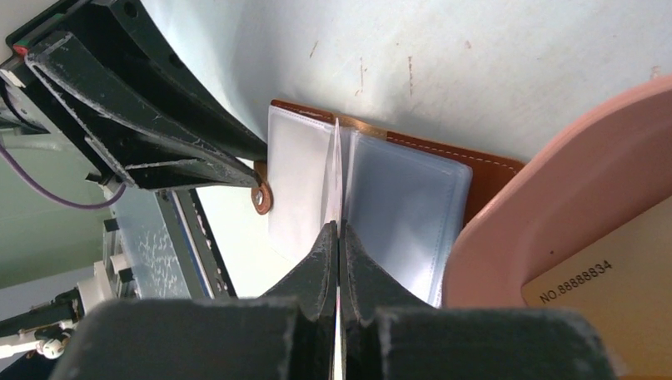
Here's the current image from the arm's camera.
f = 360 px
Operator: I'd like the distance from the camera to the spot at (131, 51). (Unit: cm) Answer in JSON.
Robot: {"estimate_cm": 19.9}
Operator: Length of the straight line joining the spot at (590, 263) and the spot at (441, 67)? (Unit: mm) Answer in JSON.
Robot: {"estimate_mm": 83}
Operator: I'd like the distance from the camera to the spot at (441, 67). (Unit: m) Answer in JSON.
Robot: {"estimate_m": 0.136}
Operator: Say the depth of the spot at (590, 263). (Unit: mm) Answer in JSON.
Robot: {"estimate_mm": 102}
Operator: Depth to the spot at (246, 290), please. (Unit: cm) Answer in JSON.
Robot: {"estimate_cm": 32.5}
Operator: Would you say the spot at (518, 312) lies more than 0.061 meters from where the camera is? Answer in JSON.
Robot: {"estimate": false}
